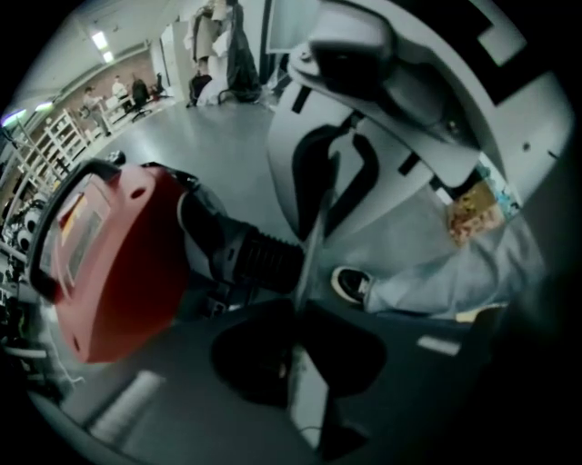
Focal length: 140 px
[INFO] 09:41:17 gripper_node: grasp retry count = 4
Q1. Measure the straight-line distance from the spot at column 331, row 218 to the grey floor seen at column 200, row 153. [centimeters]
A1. 86.0

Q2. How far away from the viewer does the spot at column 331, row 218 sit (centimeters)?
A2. 11.6

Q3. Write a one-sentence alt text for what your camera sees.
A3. A fisheye view of a workshop-like room with a red device with a black handle on the left, white machine parts at the top and a person's leg on the right.

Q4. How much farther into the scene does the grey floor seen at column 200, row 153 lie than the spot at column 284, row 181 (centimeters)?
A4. 52.0

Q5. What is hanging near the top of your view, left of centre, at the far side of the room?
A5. Coats or other clothes

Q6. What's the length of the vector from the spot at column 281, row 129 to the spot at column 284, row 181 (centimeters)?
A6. 3.9

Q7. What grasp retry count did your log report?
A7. 4 retries

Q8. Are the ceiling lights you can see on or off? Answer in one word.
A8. On

